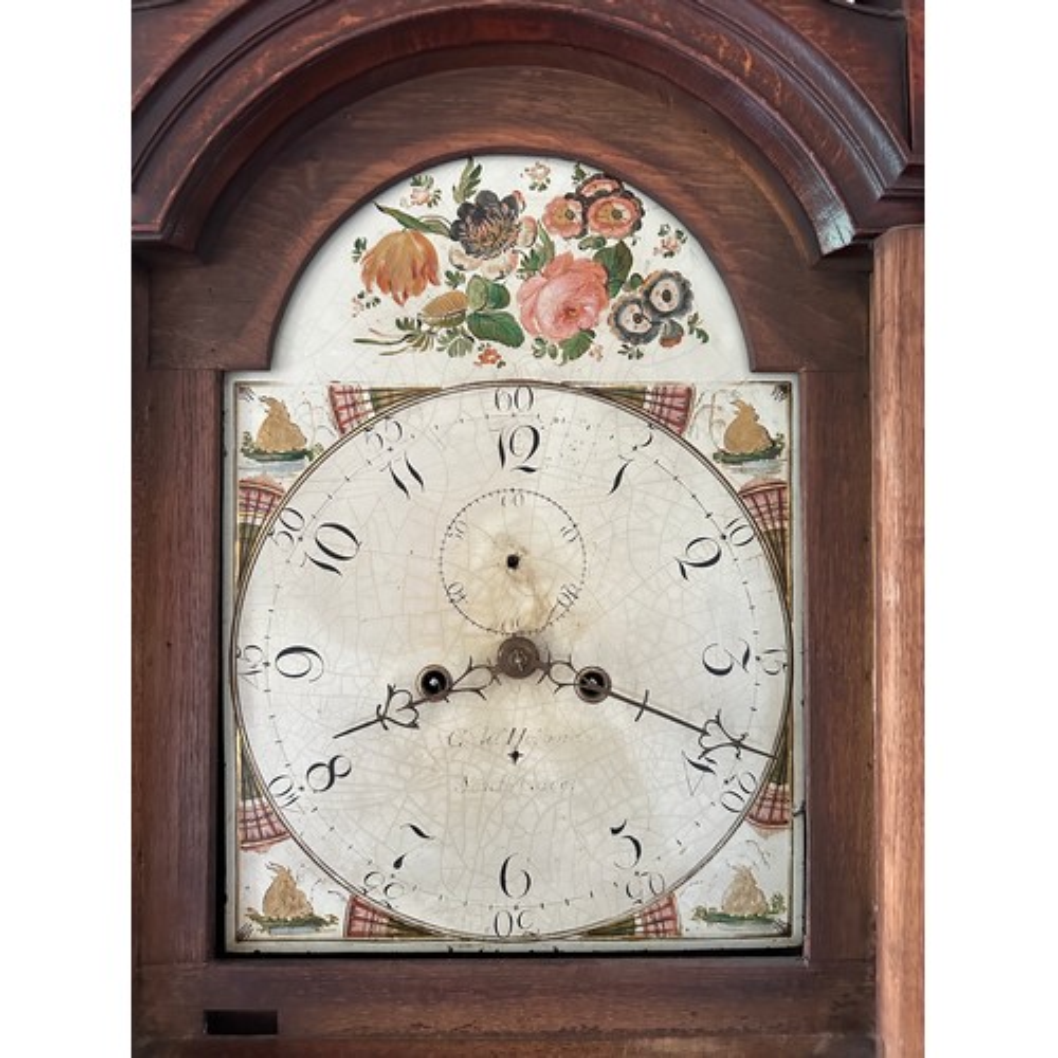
| the hour hand at column 424, row 695 physical width | 2.8 centimeters |
| length of the clock hand at column 604, row 690 | 14.3 centimeters |
| true distance the hour hand at column 424, row 695 to the clock hand at column 604, row 690 | 10.3 centimeters |
